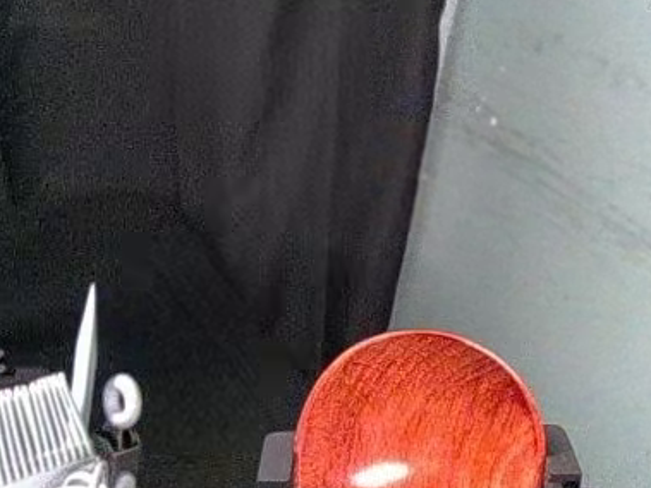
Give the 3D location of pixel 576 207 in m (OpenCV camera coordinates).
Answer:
(0.269, -0.040, 0.708)

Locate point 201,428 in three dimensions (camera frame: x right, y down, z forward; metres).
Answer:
(-0.103, 0.154, 0.584)

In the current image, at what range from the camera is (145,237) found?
0.791 m

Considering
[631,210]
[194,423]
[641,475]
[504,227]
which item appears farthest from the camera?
[504,227]

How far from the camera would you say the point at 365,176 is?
89.1 cm

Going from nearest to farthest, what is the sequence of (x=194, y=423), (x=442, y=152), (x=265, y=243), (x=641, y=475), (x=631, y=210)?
(x=194, y=423)
(x=631, y=210)
(x=641, y=475)
(x=442, y=152)
(x=265, y=243)

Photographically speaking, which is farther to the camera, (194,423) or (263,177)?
(263,177)

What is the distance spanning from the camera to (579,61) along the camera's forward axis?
67.0cm

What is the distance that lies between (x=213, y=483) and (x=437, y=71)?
0.539 metres

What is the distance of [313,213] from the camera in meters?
0.939

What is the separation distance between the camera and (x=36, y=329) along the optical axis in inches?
25.56

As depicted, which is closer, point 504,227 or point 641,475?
point 641,475

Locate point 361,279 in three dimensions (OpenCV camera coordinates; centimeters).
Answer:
(5.2, 4.9, 96.0)

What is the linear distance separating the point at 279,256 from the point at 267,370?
340mm

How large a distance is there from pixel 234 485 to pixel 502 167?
1.520ft

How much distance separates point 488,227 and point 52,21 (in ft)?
1.771

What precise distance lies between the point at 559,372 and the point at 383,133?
358mm

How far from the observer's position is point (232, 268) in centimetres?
96.3

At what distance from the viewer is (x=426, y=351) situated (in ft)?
0.529

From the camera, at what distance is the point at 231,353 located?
0.663 m

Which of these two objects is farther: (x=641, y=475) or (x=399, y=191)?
(x=399, y=191)

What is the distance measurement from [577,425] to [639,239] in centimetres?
23.9

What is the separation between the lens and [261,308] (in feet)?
3.274
